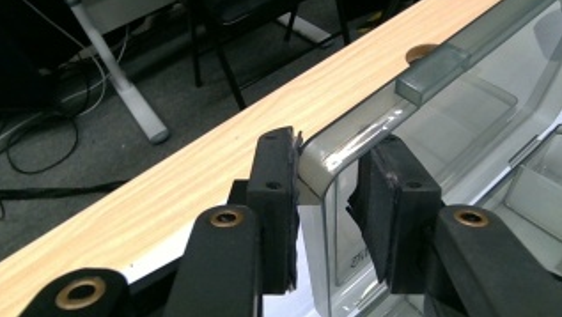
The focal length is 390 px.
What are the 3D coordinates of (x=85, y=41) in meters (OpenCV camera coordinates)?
(-0.780, -0.469, 1.582)

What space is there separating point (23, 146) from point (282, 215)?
1662mm

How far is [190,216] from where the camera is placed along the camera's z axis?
12.66 inches

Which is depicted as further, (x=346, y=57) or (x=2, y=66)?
(x=2, y=66)

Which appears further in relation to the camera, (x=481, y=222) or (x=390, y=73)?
(x=390, y=73)

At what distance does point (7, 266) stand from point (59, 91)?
155.2 centimetres

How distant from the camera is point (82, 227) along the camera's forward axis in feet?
1.098

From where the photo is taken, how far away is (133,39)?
1.849 metres

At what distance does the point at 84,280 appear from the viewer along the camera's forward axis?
0.208 feet

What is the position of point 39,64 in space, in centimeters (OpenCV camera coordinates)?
(-98.3, -38.4, 162.0)

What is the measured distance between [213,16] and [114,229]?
82.3 cm

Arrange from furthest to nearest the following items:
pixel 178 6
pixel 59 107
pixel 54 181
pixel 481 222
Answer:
pixel 178 6 → pixel 59 107 → pixel 54 181 → pixel 481 222

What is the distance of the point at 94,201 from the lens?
122.0 centimetres

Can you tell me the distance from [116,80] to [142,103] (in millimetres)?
151

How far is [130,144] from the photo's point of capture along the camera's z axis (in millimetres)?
1366

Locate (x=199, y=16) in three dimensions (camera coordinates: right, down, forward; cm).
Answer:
(-21.8, -38.2, 105.0)

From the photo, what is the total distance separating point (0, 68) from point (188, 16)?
2.326 feet

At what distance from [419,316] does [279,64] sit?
1399mm

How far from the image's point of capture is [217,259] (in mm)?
64

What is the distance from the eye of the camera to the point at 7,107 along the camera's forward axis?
4.739 ft

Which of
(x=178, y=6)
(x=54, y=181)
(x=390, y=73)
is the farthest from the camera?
(x=178, y=6)

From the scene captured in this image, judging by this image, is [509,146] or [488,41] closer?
[488,41]

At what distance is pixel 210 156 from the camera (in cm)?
36.4
